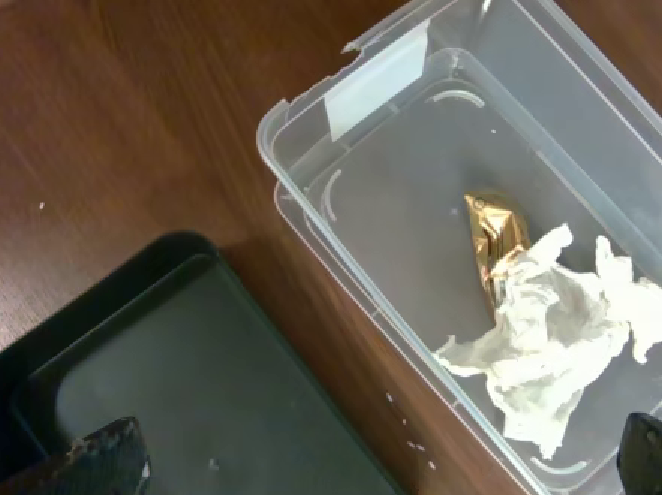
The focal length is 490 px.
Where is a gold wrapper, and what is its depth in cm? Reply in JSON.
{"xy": [497, 223], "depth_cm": 33.1}
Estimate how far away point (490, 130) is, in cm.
37.0
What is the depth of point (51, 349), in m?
0.322
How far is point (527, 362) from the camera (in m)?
0.287
